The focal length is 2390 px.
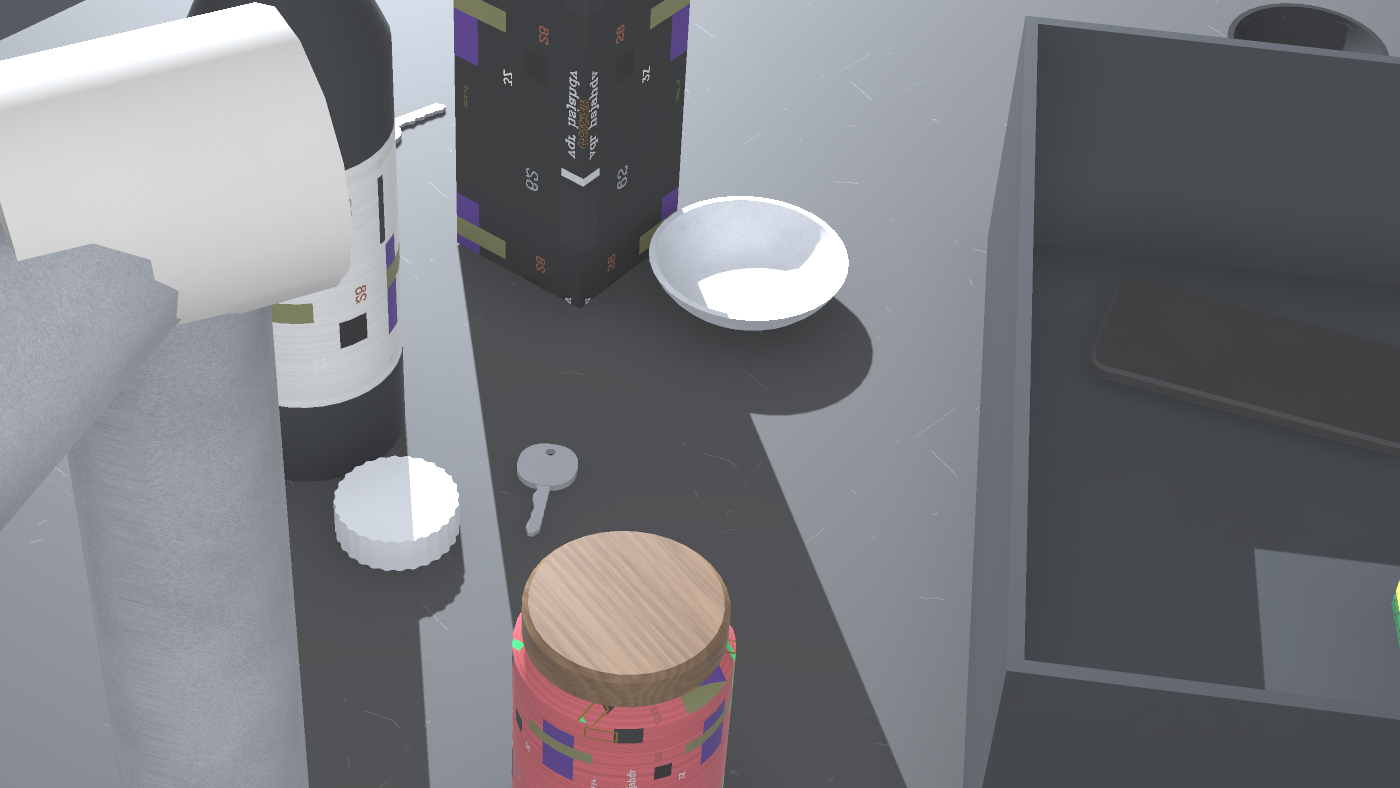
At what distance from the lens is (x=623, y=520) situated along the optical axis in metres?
0.953

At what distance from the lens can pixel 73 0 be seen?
2689 mm

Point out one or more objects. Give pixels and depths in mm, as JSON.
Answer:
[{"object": "key", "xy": [545, 476], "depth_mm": 965}, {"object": "jar", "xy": [622, 667], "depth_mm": 740}]

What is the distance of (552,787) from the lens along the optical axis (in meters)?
0.778

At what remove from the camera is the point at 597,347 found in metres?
1.031

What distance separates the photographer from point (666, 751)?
760 mm

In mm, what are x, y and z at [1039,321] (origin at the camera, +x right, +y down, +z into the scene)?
(150, -32, 1056)

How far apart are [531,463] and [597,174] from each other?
5.11 inches

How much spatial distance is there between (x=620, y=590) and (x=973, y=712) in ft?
0.526

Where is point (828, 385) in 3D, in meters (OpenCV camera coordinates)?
(0.055, -0.004, 1.021)

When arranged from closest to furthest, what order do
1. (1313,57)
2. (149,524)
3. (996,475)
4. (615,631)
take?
(149,524), (615,631), (996,475), (1313,57)

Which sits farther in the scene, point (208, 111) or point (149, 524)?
point (149, 524)

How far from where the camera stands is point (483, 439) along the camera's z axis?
38.73 inches

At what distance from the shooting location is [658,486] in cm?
96.9

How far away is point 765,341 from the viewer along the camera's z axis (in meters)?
1.041

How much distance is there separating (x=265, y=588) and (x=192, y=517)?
1.44 inches

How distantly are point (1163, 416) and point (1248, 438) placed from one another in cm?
3.6
